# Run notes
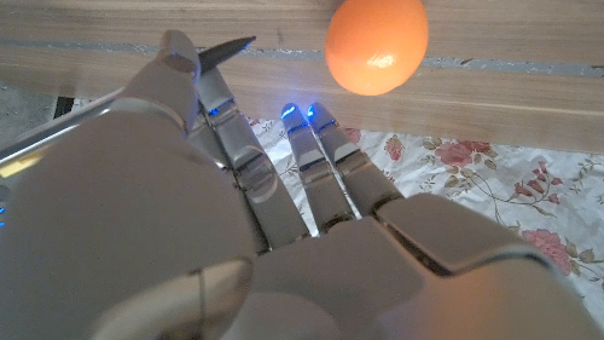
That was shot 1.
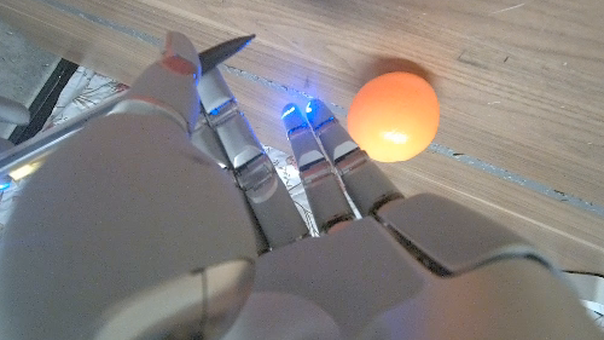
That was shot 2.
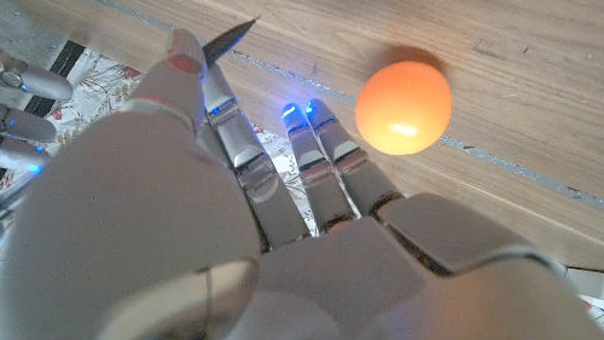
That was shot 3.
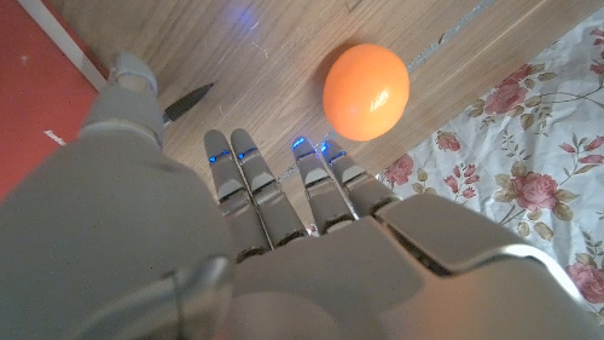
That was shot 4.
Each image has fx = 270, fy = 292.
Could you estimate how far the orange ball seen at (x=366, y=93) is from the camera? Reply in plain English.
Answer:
Around 21.9 cm.
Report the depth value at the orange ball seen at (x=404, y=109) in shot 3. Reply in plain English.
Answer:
Depth: 21.4 cm.
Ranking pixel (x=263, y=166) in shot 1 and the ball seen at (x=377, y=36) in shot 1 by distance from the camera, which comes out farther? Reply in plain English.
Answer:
The ball seen at (x=377, y=36) in shot 1.
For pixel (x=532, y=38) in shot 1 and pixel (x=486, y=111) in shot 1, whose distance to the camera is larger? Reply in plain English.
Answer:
Probably pixel (x=486, y=111) in shot 1.
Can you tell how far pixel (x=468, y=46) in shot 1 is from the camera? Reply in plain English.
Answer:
The camera is 26.9 cm from pixel (x=468, y=46) in shot 1.
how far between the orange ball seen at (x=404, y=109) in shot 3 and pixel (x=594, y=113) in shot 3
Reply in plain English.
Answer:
~13.8 cm
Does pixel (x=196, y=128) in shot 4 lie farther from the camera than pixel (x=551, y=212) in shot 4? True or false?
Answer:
False
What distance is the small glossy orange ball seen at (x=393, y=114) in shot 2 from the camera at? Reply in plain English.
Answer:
22.1 cm.
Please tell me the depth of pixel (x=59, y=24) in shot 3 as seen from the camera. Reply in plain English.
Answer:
Pixel (x=59, y=24) in shot 3 sits about 57.5 cm away.
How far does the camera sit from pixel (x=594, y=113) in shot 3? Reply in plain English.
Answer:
Roughly 21.2 cm from the viewpoint.
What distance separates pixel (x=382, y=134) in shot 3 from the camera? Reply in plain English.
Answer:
Somewhere near 23.0 cm.
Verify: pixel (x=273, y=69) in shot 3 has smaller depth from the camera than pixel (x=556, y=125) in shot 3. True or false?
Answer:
False
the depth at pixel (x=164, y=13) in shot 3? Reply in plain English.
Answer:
Approximately 34.9 cm.
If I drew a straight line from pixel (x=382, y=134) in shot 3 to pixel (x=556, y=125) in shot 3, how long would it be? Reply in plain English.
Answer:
Around 14.6 cm.
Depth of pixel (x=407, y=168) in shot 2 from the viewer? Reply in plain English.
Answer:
42.4 cm, roughly.
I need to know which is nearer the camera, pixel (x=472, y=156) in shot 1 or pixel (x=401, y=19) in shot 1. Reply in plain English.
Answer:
Pixel (x=401, y=19) in shot 1, it seems.
